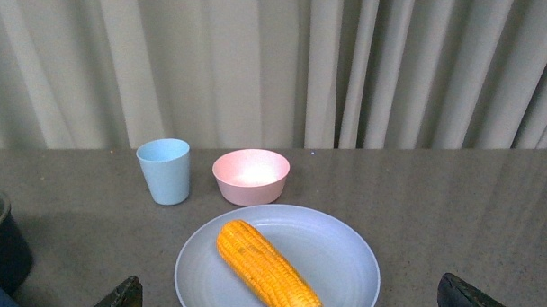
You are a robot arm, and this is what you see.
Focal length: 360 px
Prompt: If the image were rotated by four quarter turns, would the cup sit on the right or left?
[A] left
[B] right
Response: [A] left

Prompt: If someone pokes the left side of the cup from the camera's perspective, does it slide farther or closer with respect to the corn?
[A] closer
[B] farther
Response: [A] closer

